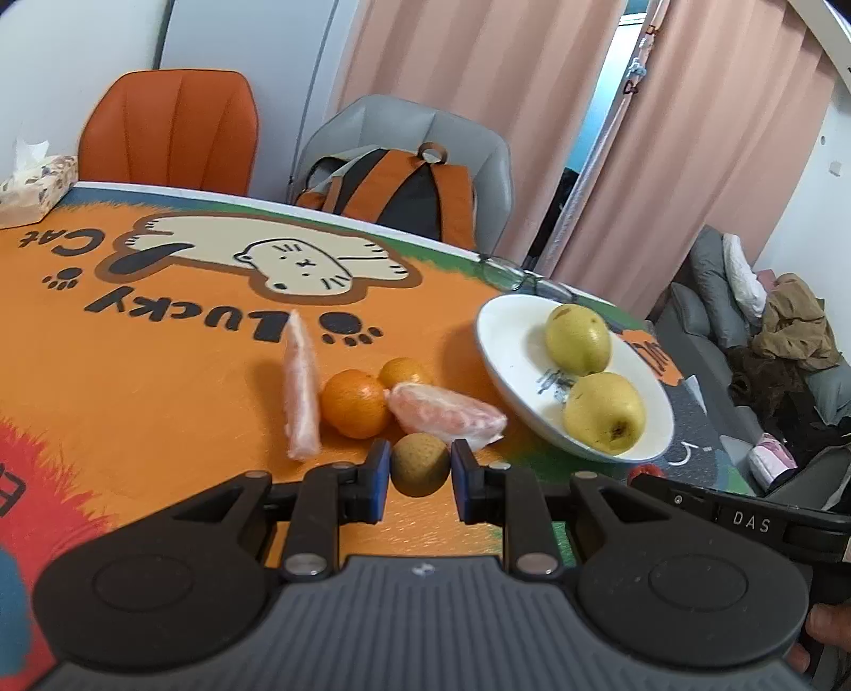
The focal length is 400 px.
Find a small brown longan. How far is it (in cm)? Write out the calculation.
Pixel: (420, 456)
Edges: (420, 432), (420, 497)
Apparent span = 497 - 432 = 65 px
Actual span ≈ 2.3 cm
Distance from the camera = focal length * actual span / apparent span = 400 * 2.3 / 65 = 14.2 cm
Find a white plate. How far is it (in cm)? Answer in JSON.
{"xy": [509, 322], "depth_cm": 36.6}
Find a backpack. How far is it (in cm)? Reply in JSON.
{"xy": [420, 195], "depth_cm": 72.3}
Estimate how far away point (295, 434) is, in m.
0.192
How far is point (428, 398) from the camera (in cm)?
22.5
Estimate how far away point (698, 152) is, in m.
1.345
